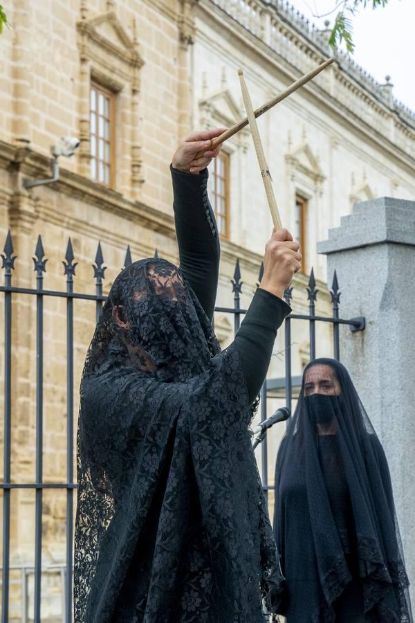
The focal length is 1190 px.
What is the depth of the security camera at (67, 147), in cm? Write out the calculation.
Edge pixels: (51, 147), (78, 147)
Actual size ≈ 34.3 cm
Size in pixels = 78 − 51 = 27 px
Depth = focal length × actual size / size in pixels = 1190 × 34.3 / 27 = 1511.7 cm
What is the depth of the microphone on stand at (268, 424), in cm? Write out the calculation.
Edge pixels: (252, 444), (289, 410)
Actual size ≈ 19.4 cm
Size in pixels = √((289 − 252)² + (444 − 410)²) = 50 px
Depth = focal length × actual size / size in pixels = 1190 × 19.4 / 50 = 461.7 cm
